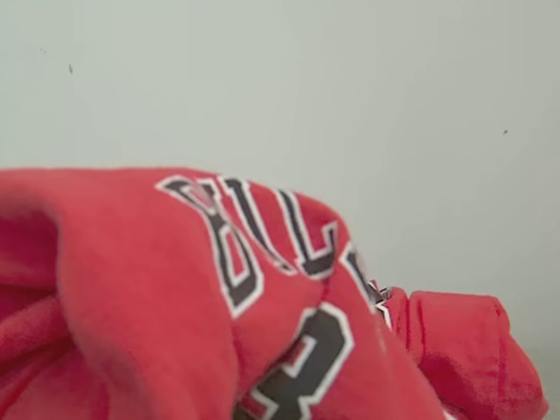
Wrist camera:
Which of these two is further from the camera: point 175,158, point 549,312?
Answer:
point 549,312
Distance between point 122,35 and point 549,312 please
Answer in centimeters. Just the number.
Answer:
70.8
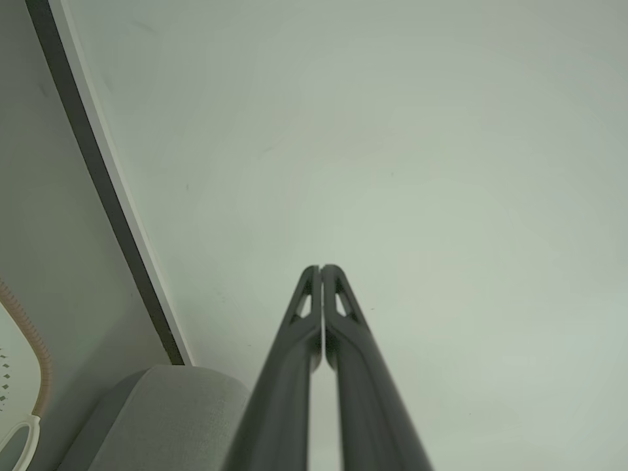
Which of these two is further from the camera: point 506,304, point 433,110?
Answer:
point 506,304
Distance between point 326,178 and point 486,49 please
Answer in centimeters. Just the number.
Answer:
33.9
